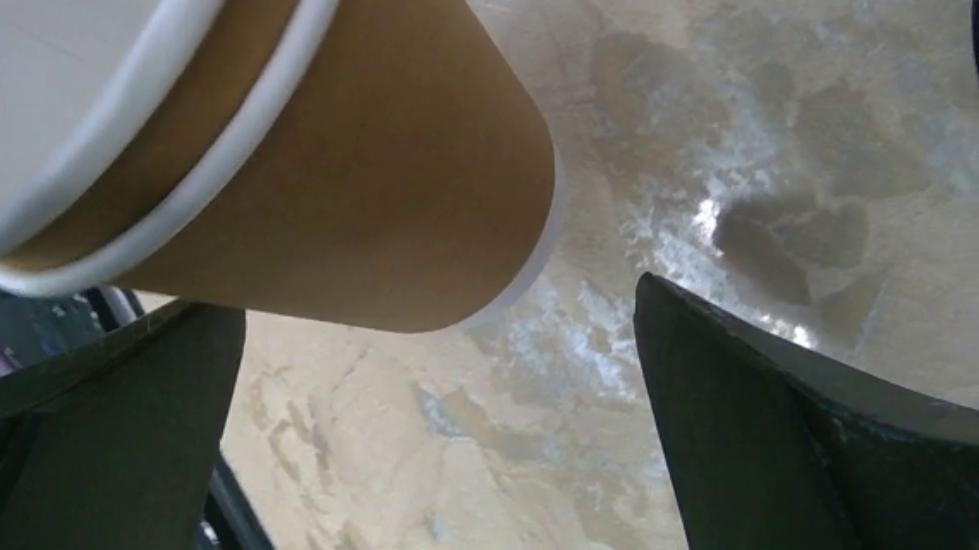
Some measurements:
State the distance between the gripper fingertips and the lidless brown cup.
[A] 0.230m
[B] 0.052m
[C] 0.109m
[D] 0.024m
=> [B]
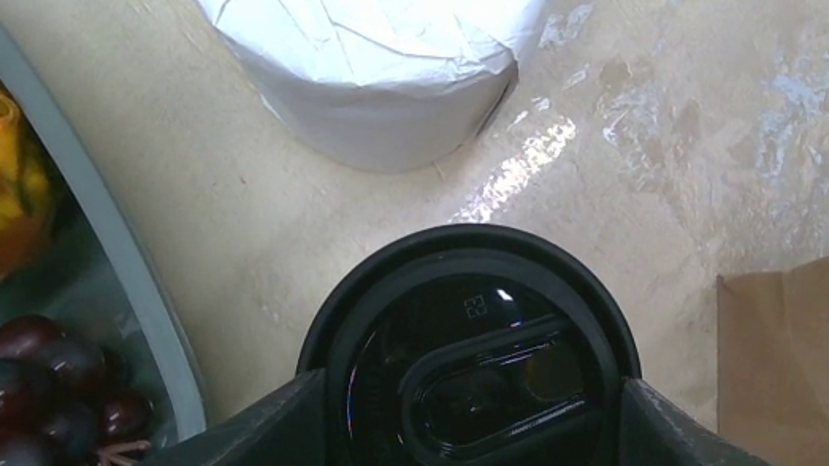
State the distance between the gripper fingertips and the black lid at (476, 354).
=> 0.012m
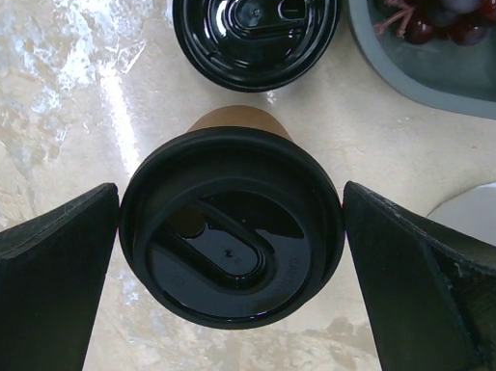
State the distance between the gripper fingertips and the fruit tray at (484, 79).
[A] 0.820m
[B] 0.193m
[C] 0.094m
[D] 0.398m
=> [B]
